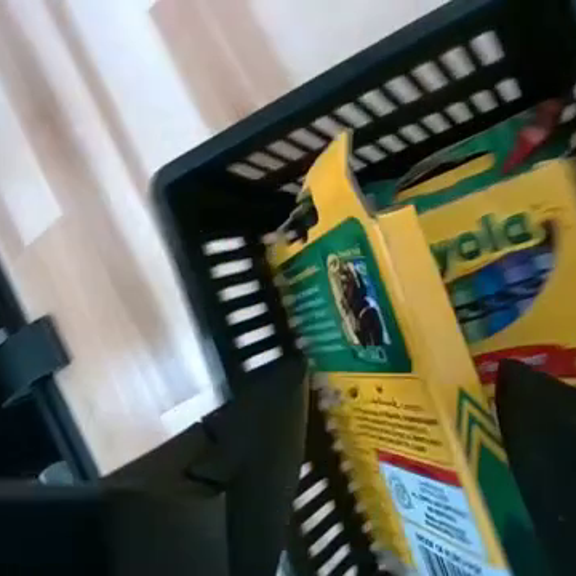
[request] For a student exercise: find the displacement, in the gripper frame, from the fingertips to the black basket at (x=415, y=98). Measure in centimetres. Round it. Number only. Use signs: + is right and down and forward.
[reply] 0, -5, 3
